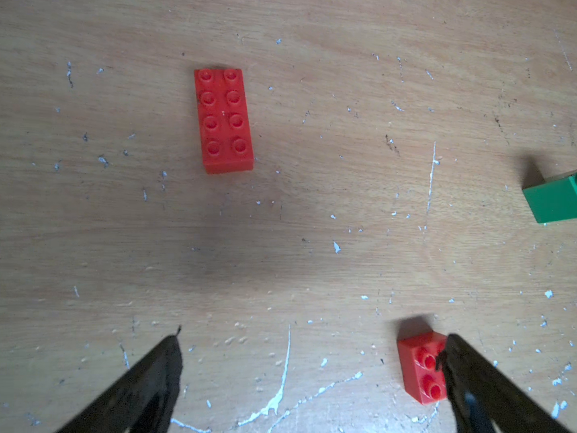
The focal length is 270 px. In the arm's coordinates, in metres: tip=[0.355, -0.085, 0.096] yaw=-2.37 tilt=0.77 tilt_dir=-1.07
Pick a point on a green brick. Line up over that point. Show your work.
Green brick: pixel (573, 195)
Going straight down, the gripper lands at: (272, 313)
Offset right in the image ≈ 0.231 m
Offset up in the image ≈ 0.080 m
Image right, in the arm's axes = (cos(yaw), sin(yaw)) = (cos(-2.37), sin(-2.37)) = (-0.717, -0.697)
Image up, in the arm's axes = (-sin(yaw), cos(yaw)) = (0.697, -0.717)
Move = offset right × image right + offset up × image up = 0.231 × (-0.717, -0.697) + 0.080 × (0.697, -0.717) = (-0.110, -0.218) m
Goal = tip + move = (0.355, -0.085) + (-0.110, -0.218) = (0.245, -0.303) m
Length of the move = √((-0.110)² + (-0.218)²) = 0.244 m
Lined up before moving (within 0.02 m)? 0.244 ≥ 0.02, so no
